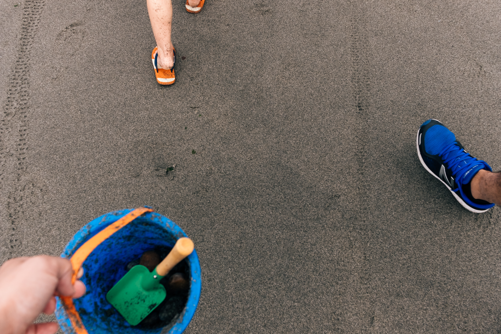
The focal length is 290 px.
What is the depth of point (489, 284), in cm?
49.6
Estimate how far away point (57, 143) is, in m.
0.548
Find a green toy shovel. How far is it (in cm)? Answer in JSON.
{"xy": [145, 285], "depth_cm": 37.0}
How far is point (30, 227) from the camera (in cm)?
49.6
